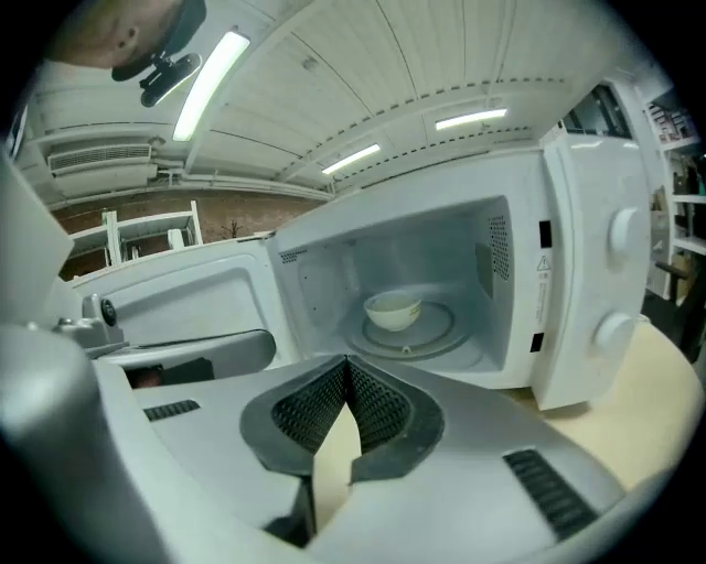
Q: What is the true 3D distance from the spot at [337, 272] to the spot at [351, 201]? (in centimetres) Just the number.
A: 25.4
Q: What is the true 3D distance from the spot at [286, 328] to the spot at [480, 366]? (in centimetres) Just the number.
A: 27.6
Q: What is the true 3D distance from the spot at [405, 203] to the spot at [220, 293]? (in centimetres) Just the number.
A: 23.9
